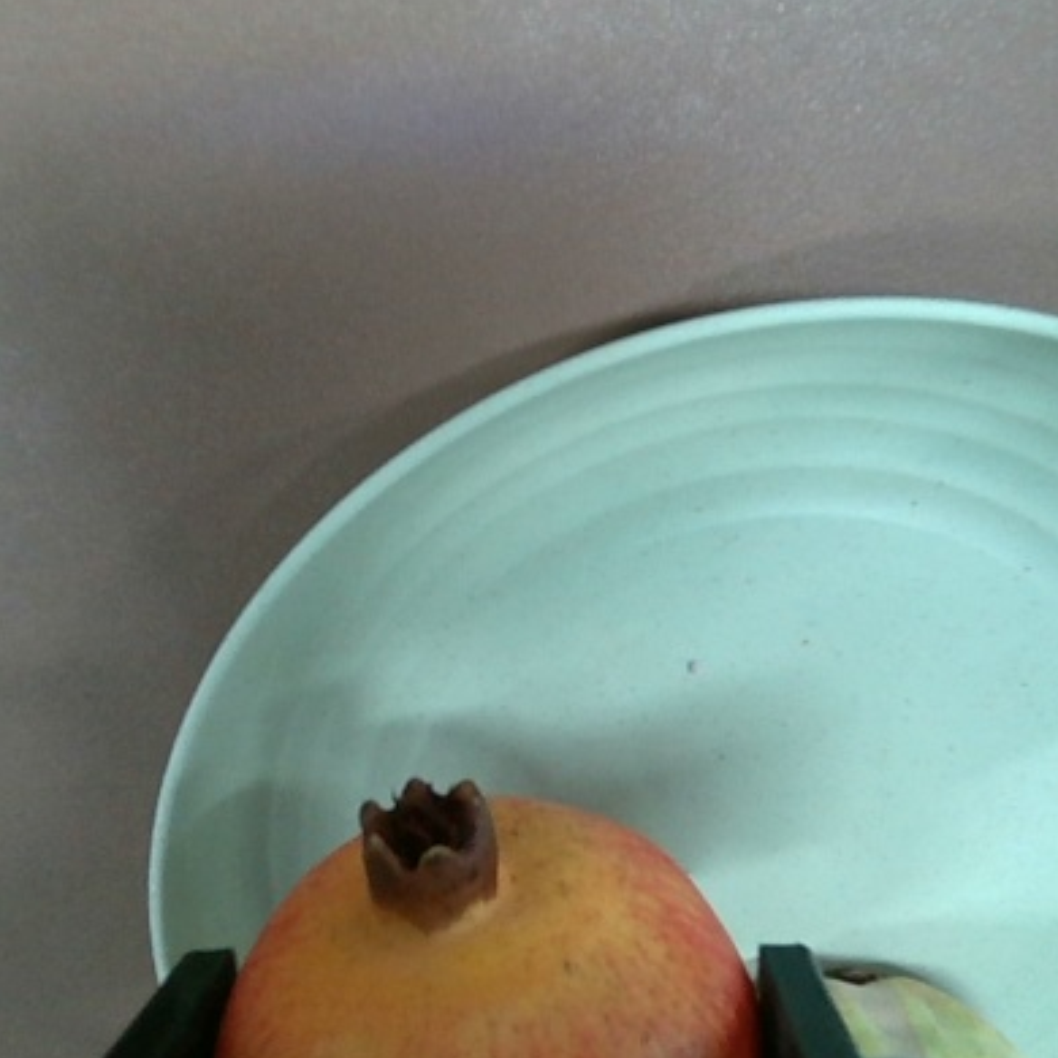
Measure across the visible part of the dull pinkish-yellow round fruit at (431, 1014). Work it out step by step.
True span ≈ 6.5 cm
Opposite edges: (226, 1014), (755, 1014)
Apparent span = 755 - 226 = 529 px
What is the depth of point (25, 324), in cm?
16.2
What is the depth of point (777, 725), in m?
0.193
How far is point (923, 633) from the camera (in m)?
0.186
